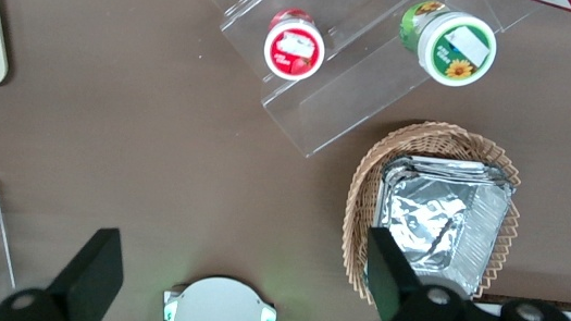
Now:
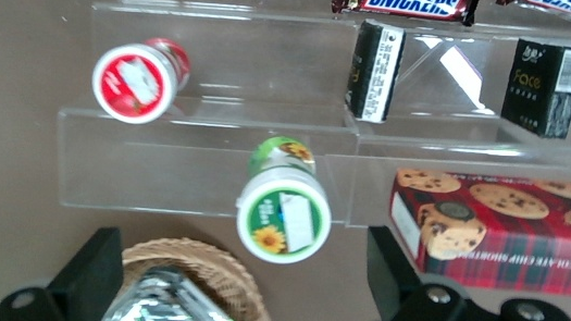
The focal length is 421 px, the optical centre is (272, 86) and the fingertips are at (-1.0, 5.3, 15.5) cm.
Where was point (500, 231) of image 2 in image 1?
out of view
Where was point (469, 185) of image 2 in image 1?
out of view
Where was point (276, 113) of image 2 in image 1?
out of view
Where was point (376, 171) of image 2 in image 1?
out of view
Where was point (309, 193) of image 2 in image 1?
[462, 22]
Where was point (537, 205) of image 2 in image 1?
out of view
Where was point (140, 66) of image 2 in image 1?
[290, 36]
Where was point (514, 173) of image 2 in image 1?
out of view
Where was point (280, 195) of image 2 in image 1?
[445, 37]
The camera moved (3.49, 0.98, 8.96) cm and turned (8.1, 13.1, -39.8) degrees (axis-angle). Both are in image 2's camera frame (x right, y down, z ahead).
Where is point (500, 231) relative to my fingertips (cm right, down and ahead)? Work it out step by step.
Match in image 1: out of view, so can't triangulate
Estimated depth ≈ 24.7 cm
Right of the camera ≈ 13.6 cm
Down from the camera ≈ 8.6 cm
Offset = (right, down, depth) - fingertips = (13.6, 8.6, 24.7) - (-1.0, 5.3, 15.5) = (14.6, 3.3, 9.2) cm
If I closed now, would that point be between the fingertips? no
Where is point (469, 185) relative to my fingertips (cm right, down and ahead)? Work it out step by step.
Match in image 1: out of view, so can't triangulate
Estimated depth ≈ 30.3 cm
Right of the camera = (x - centre x) × depth / focal length = (469 - 272) × 30.3 / 421 = 14.2 cm
Down from the camera = (y - centre y) × depth / focal length = (185 - 86) × 30.3 / 421 = 7.1 cm
Offset = (right, down, depth) - fingertips = (14.2, 7.1, 30.3) - (-1.0, 5.3, 15.5) = (15.2, 1.8, 14.8) cm
If I closed now, would that point be between the fingertips? no
